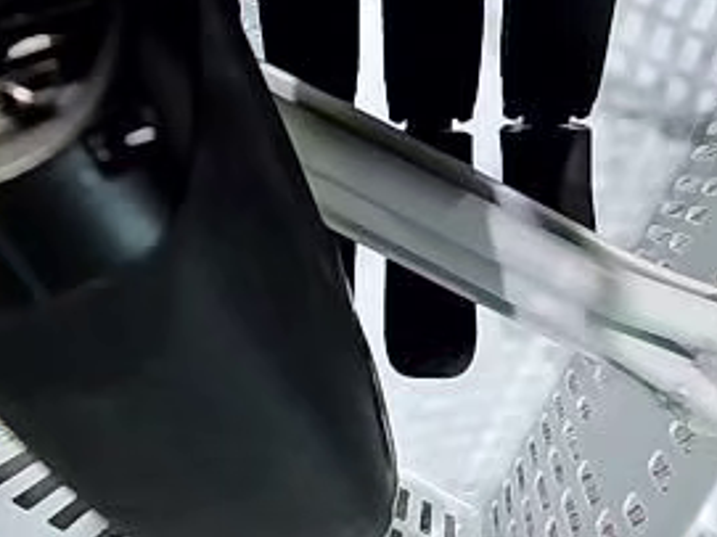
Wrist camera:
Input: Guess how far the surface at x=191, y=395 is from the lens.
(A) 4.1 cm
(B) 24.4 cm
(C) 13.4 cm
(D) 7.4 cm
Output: D
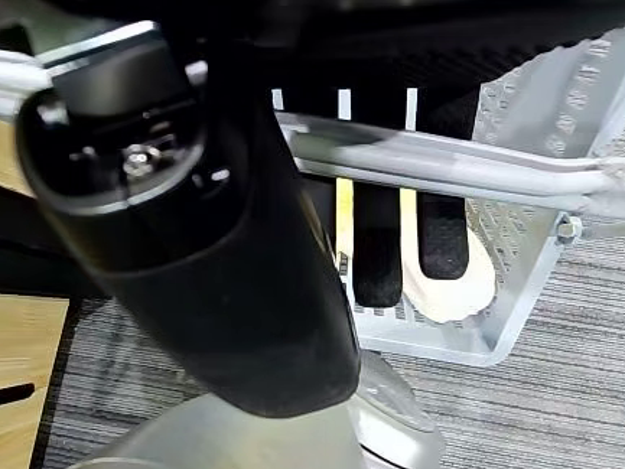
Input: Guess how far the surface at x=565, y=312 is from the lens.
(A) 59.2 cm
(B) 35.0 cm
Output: A
